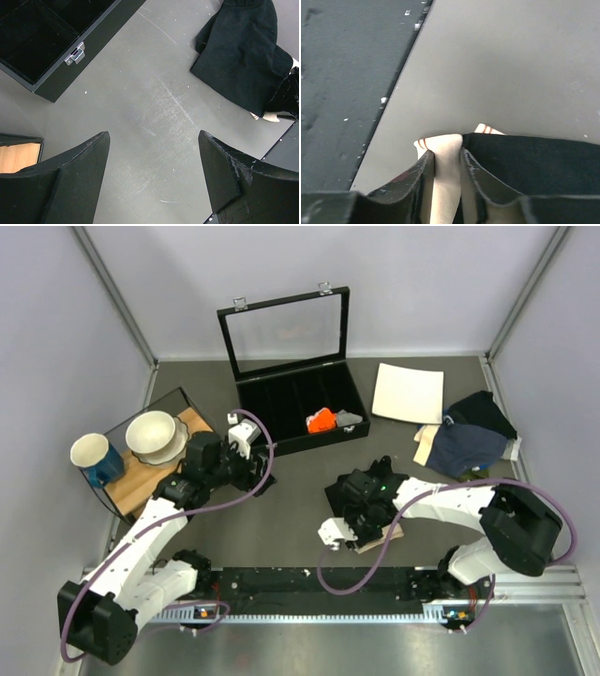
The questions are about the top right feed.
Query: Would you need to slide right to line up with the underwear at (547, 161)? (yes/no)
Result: Yes
